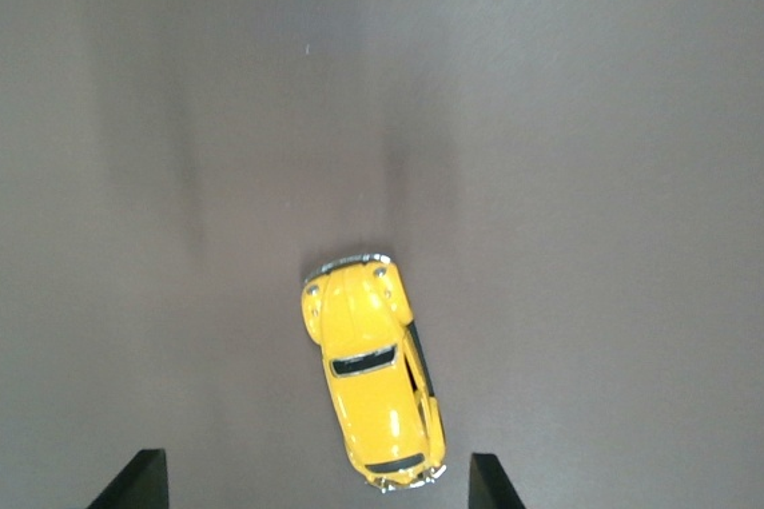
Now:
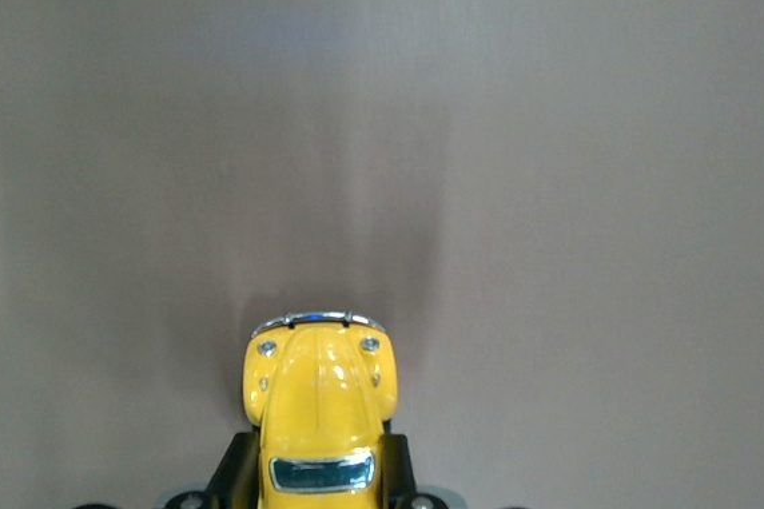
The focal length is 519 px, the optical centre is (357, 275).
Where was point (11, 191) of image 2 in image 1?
[162, 233]
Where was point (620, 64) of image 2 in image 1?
[559, 103]
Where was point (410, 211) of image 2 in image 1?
[414, 223]
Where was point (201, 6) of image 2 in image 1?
[264, 104]
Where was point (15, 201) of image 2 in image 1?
[164, 239]
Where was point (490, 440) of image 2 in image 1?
[487, 379]
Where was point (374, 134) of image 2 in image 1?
[384, 173]
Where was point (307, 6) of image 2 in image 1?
[332, 94]
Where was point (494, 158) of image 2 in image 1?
[471, 181]
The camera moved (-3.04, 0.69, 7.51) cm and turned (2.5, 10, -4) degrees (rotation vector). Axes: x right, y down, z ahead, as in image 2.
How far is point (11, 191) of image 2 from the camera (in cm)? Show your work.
Same point in image 1: (162, 233)
Lens distortion: small
Without the rotation = (162, 233) rotated by (-2.5, -10, 4) degrees = (54, 235)
Shift in y = 235 - 191 = 44 px
Pixels from centre = 235 - 275 = -40 px
Depth = (focal length * move down - pixels from centre * move ahead) / shift = (519 * 0.69 - (-40) * 7.51) / 44 = (358.11 - (-300.4)) / 44 = 658.51 / 44 = 15.0 cm
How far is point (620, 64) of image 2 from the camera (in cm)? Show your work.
Same point in image 1: (559, 103)
Lens distortion: small
Without the rotation = (559, 103) rotated by (-2.5, -10, 4) degrees = (468, 146)
Shift in x = 468 - 620 = -152 px
Pixels from centre = 468 - 357 = 111 px
Depth = (focal length * move right - pixels from centre * move ahead) / shift = (519 * (-3.04) - 111 * 7.51) / (-152) = (-1577.76 - 833.61) / (-152) = -2411.37 / (-152) = 15.9 cm
